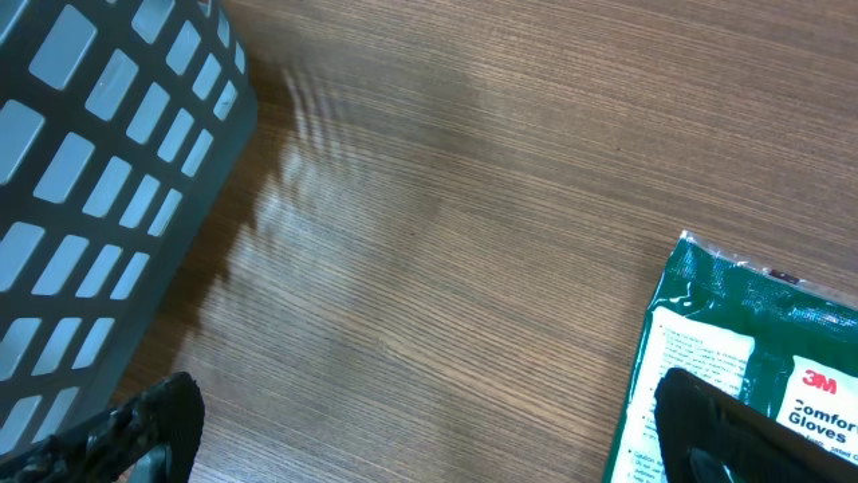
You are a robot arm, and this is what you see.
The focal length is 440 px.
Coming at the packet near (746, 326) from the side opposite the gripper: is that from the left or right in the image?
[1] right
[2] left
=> [1] right
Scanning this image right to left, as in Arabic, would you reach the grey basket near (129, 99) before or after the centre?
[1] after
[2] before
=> [1] after
